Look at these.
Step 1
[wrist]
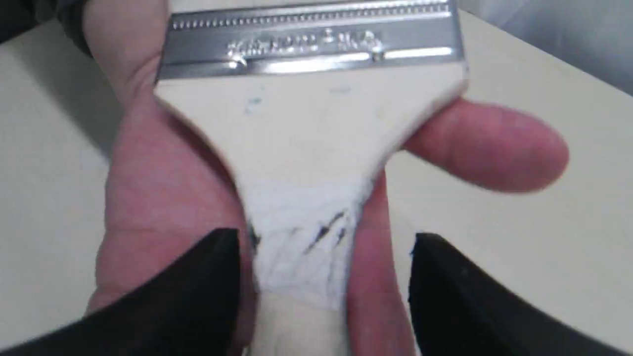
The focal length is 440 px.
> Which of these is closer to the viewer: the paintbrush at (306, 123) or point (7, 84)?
the paintbrush at (306, 123)
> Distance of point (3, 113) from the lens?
approximately 14.8 inches
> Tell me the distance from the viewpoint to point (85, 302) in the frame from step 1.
approximately 11.1 inches
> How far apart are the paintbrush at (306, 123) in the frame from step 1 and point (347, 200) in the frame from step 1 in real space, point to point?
approximately 1.0 inches
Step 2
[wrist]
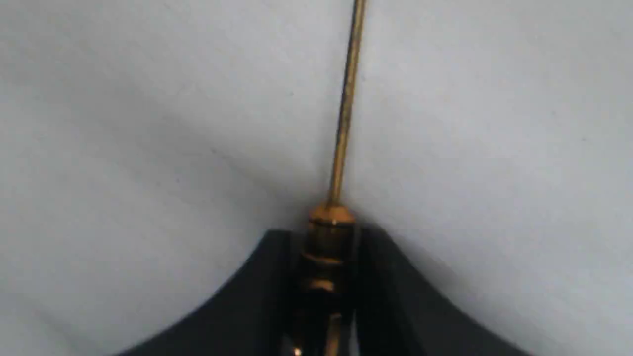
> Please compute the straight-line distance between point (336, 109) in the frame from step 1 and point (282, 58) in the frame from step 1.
approximately 0.9 inches
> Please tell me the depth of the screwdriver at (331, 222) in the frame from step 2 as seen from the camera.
approximately 4.2 inches
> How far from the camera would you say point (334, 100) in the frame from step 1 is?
approximately 4.6 inches
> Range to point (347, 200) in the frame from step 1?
approximately 4.2 inches
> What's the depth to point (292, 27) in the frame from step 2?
approximately 4.4 inches
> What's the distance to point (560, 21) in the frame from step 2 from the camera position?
approximately 4.3 inches
